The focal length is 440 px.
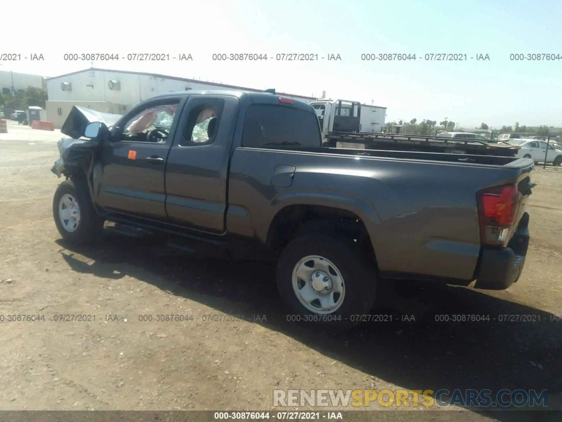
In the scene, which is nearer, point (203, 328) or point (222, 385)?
point (222, 385)

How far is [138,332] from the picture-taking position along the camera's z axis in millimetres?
3588

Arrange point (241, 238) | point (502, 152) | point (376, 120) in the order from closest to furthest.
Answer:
1. point (241, 238)
2. point (502, 152)
3. point (376, 120)

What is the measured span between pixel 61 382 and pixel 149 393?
24.4 inches

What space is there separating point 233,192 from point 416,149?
5778 millimetres

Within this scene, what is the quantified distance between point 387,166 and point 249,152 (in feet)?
4.21

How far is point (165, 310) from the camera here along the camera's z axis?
3.96m

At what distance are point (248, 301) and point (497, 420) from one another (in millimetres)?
2290

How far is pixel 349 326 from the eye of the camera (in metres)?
3.50

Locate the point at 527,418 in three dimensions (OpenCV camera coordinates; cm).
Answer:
(152, 127, 272)

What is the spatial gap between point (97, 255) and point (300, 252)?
114 inches

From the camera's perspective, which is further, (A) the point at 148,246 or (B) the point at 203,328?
(A) the point at 148,246

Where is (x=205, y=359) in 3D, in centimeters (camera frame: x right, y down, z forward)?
(-55, 109, 324)

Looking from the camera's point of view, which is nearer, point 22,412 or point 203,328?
point 22,412

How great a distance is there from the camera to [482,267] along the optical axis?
302 cm

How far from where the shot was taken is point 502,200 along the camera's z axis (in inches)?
115

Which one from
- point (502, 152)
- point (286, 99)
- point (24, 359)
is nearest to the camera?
point (24, 359)

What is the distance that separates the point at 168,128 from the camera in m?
4.97

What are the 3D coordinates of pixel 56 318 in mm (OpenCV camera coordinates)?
(-1919, 917, 3777)

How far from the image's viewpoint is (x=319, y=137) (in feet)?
17.5

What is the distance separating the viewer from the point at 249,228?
3.98m

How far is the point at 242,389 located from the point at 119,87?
39.5m

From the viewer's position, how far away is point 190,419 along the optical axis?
2.64 meters
